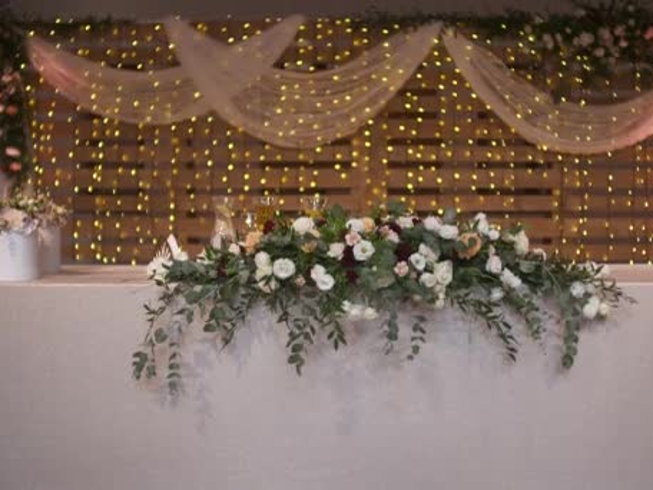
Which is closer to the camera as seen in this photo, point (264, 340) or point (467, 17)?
point (264, 340)

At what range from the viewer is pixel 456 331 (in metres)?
2.57

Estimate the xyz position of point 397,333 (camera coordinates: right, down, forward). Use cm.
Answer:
(18, 23, 246)

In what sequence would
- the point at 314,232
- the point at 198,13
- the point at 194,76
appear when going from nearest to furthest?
the point at 314,232 < the point at 194,76 < the point at 198,13

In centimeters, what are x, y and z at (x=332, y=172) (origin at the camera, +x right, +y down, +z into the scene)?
(4, -50, 658)

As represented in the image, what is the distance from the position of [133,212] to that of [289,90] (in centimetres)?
174

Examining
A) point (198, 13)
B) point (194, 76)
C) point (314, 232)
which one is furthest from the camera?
point (198, 13)

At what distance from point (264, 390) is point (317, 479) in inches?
11.0

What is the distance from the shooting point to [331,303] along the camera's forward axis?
2.44 m

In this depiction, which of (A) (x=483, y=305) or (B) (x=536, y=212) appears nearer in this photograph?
(A) (x=483, y=305)

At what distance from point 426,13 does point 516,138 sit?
3.44ft

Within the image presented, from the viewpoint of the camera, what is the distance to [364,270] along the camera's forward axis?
243 cm

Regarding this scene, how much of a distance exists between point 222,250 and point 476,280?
679 millimetres

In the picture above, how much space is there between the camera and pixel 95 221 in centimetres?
679

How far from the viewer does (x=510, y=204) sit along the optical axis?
21.7 feet

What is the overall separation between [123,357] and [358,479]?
0.71 metres

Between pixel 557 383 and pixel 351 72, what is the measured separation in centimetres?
347

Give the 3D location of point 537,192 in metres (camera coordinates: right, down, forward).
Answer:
(1.50, -0.37, 6.74)

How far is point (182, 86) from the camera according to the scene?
5.81 meters

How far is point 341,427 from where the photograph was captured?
2.57 metres

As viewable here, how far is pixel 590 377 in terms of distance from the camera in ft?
8.46

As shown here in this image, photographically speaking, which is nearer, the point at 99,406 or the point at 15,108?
the point at 99,406

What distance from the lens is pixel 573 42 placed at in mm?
5915
